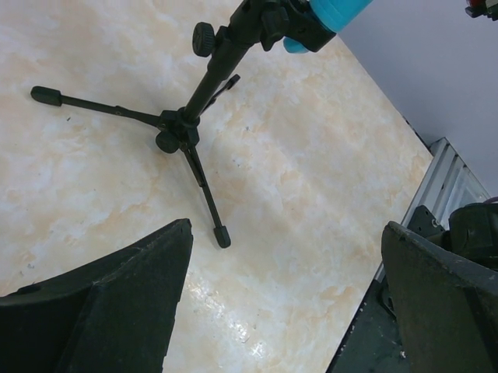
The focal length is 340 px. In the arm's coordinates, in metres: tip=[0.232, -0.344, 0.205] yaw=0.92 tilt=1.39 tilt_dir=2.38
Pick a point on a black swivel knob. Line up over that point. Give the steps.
Black swivel knob: pixel (203, 33)
Spot straight below the gripper: (167, 294)
Gap right in the picture ≈ -0.042 m (as if seen from straight overhead; perspective puts the point's pixel right of the landing spot)
Gap up in the picture ≈ 0.141 m
Picture right, in the arm's axes = (cos(yaw), sin(yaw)) = (cos(0.92), sin(0.92)) = (0.606, 0.796)
Picture up, in the arm's axes = (-sin(yaw), cos(yaw)) = (-0.796, 0.606)
Move = gap right × picture right + gap up × picture up = -0.042 × (0.606, 0.796) + 0.141 × (-0.796, 0.606) = (-0.138, 0.052) m
Target = tip + move = (0.232, -0.344) + (-0.138, 0.052) = (0.094, -0.292) m
Distance to move = √((-0.138)² + 0.052²) = 0.147 m
Lined up to begin with (within 0.02 m)? 0.147 ≥ 0.02, so no
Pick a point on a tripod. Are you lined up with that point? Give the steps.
Tripod: pixel (264, 19)
Spot straight below the gripper: (167, 294)
Gap right in the picture ≈ -0.014 m (as if seen from straight overhead; perspective puts the point's pixel right of the landing spot)
Gap up in the picture ≈ 0.131 m
Picture right, in the arm's axes = (cos(yaw), sin(yaw)) = (cos(0.92), sin(0.92)) = (0.606, 0.796)
Picture up, in the arm's axes = (-sin(yaw), cos(yaw)) = (-0.796, 0.606)
Move = gap right × picture right + gap up × picture up = -0.014 × (0.606, 0.796) + 0.131 × (-0.796, 0.606) = (-0.113, 0.068) m
Target = tip + move = (0.232, -0.344) + (-0.113, 0.068) = (0.119, -0.276) m
Distance to move = √((-0.113)² + 0.068²) = 0.132 m
Lined up (within 0.02 m)? 0.132 ≥ 0.02, so no
